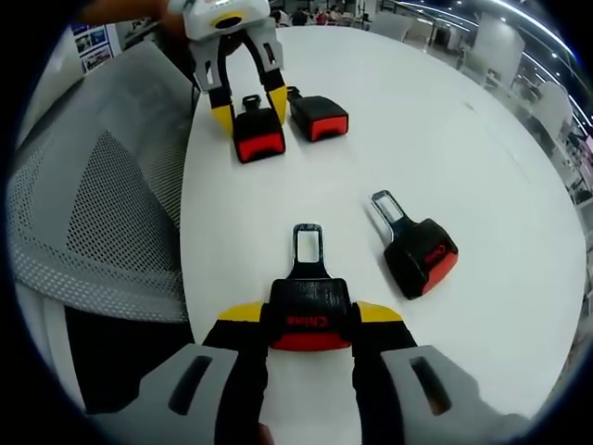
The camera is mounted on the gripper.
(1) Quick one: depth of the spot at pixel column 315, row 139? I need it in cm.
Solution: approx. 20.4cm
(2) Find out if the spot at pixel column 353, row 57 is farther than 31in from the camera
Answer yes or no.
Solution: no
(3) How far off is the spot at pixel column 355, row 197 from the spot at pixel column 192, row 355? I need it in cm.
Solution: approx. 16.8cm
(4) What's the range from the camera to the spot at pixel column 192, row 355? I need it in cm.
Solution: approx. 5.3cm
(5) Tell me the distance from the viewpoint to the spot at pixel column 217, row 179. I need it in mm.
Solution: approx. 188mm
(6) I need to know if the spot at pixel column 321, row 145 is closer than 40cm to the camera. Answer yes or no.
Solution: yes
